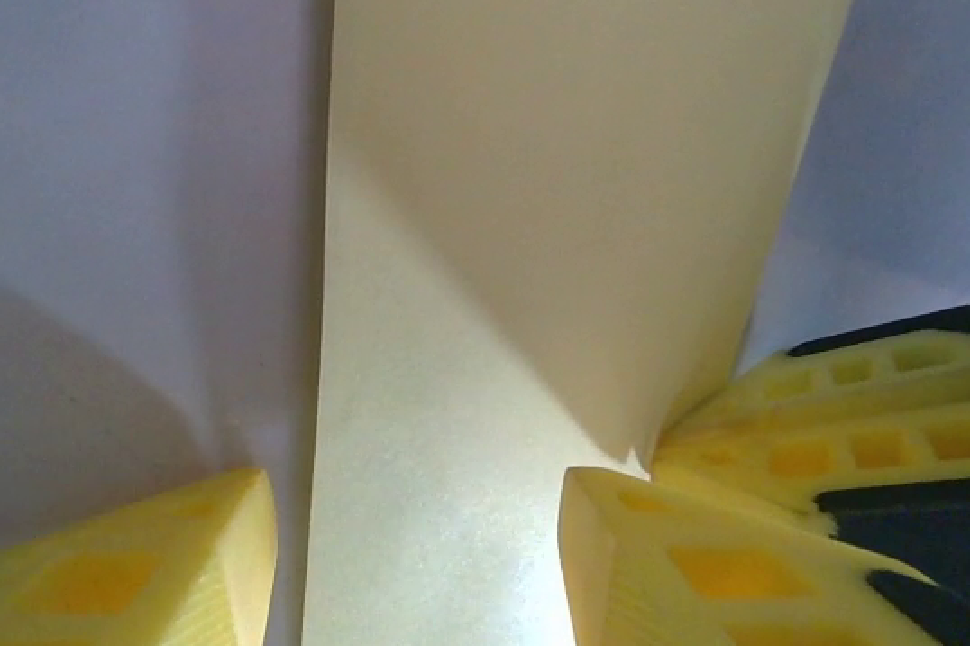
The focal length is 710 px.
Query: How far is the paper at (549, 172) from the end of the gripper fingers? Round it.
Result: roughly 5 cm
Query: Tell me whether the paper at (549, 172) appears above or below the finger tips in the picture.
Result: above
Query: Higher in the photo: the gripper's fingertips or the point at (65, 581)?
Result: the gripper's fingertips
